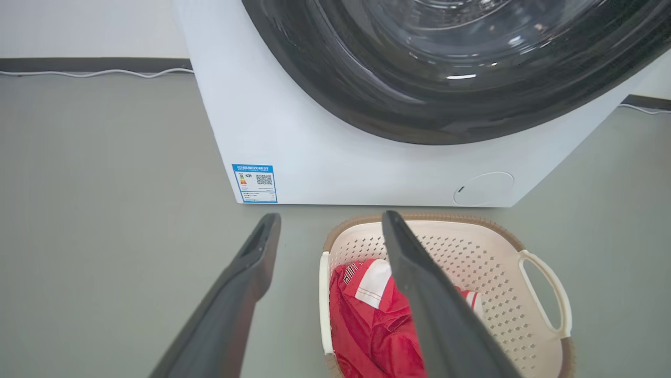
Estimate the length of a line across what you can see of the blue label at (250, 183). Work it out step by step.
Physical span: about 6.6 cm
Opposite edges: (237, 183), (275, 183)
Span in pixels = 275 - 237 = 38 px
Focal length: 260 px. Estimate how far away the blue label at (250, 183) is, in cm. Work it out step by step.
Depth = focal length * physical span / span in pixels = 260 * 6.6 / 38 = 45.2 cm
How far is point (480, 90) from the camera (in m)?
0.292
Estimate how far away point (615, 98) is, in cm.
32.3
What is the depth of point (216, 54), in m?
0.270
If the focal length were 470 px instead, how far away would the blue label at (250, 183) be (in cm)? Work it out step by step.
Depth = focal length * physical span / span in pixels = 470 * 6.6 / 38 = 81.6 cm
